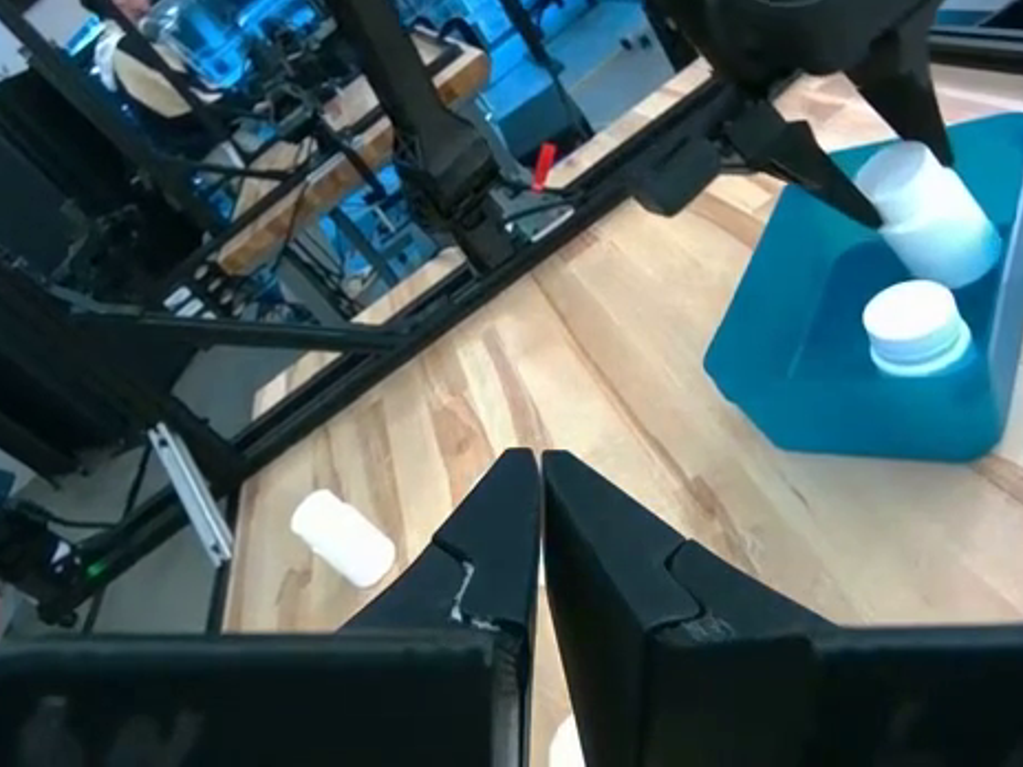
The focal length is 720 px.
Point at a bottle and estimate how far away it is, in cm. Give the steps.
Pixel: (916, 327)
Edge pixels: (906, 284), (929, 376)
Apparent size = √((929 − 906)² + (376 − 284)²) = 95 px
Actual size ≈ 4.2 cm
Distance = focal length × actual size / apparent size = 720 × 4.2 / 95 = 31.8 cm
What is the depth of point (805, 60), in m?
0.291
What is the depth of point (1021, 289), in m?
0.337
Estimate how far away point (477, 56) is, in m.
1.601
